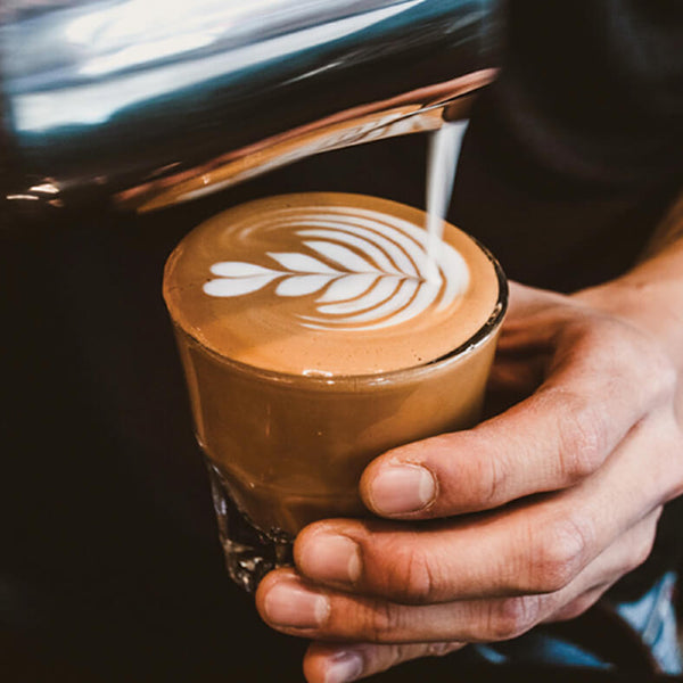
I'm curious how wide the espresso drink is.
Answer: 3.3in.
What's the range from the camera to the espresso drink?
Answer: 10.0in.
